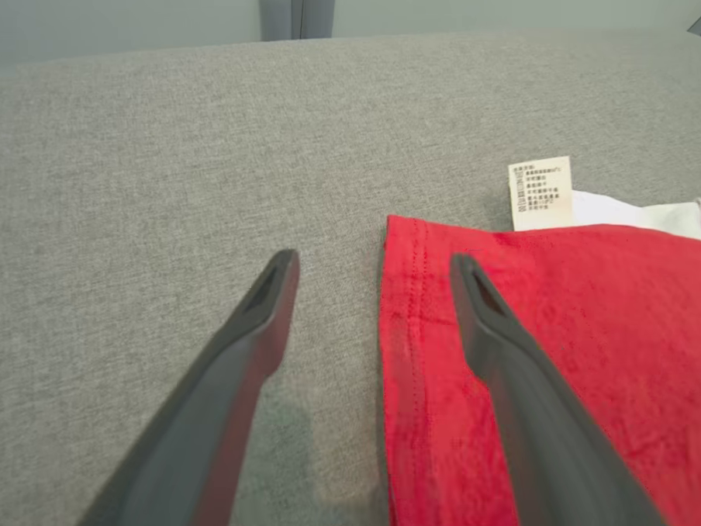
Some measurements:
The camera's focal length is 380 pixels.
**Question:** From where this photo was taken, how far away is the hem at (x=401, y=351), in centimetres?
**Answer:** 13.9

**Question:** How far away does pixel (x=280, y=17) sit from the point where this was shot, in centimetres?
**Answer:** 45.1

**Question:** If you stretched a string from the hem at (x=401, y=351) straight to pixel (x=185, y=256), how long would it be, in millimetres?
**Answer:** 89

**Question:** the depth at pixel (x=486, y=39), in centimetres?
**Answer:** 25.3

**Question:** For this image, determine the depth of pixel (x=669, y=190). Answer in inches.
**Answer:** 8.3

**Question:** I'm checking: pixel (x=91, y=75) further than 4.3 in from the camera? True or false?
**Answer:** True.

